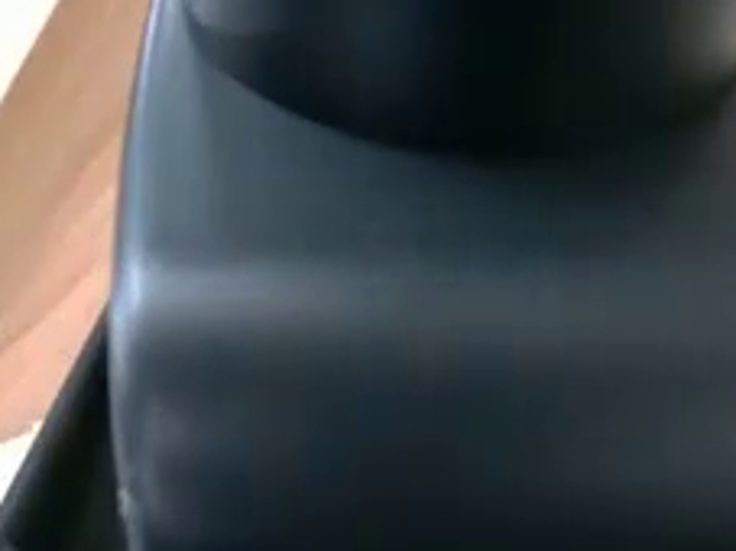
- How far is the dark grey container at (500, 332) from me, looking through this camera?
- 1.9in
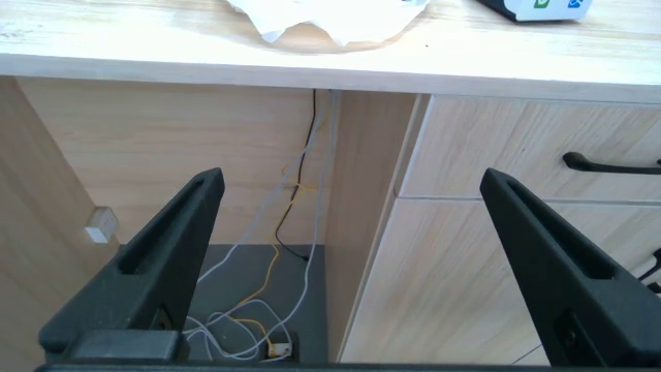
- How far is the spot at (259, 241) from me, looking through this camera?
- 46.0in
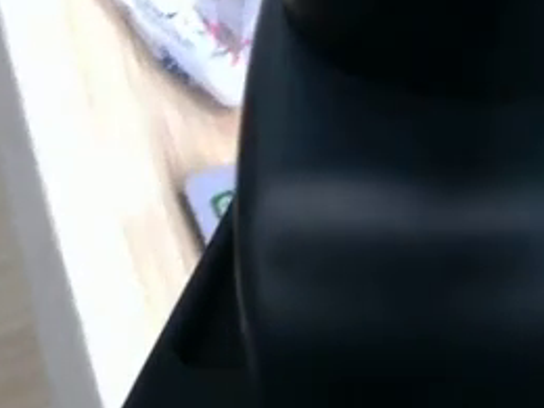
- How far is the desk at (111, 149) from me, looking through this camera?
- 14.2in
